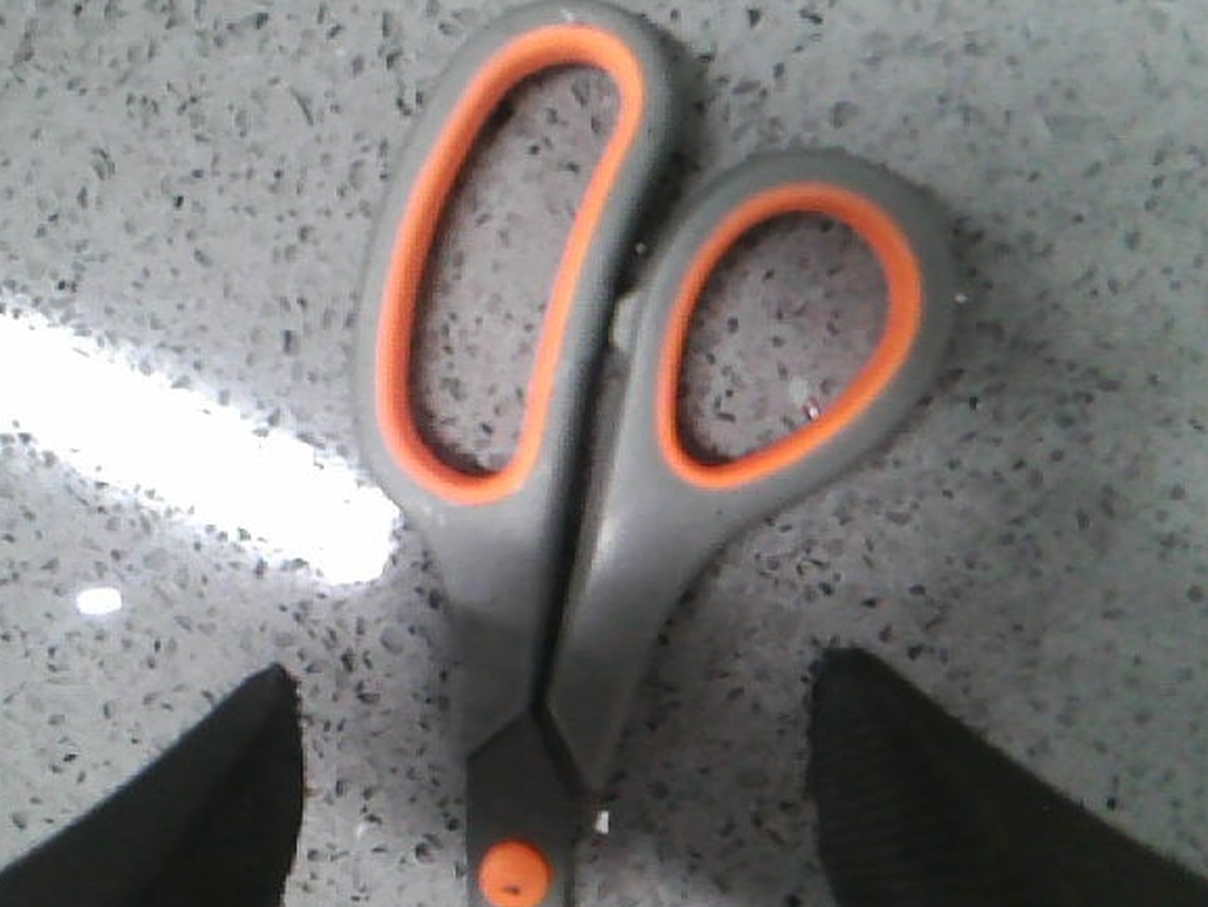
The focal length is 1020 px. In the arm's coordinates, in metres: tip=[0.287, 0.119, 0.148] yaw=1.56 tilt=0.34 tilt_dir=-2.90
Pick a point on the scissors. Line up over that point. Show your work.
Scissors: at (569, 548)
Where the gripper would land: (586, 681)
Gap right in the picture ≈ -0.001 m
Gap up in the picture ≈ 0.019 m
Picture right, in the arm's axes = (cos(yaw), sin(yaw)) = (cos(1.56), sin(1.56)) = (0.011, 1.000)
Picture up, in the arm's axes = (-sin(yaw), cos(yaw)) = (-1.000, 0.011)
Move = gap right * picture right + gap up * picture up = -0.001 * (0.011, 1.000) + 0.019 * (-1.000, 0.011) = (-0.019, -0.001) m
Target = tip + move = (0.287, 0.119) + (-0.019, -0.001) = (0.268, 0.118) m
Distance to move = sqrt((-0.019)^2 + (-0.001)^2) = 0.019 m
Lined up already (within 0.02 m)? 0.019 < 0.02, so yes
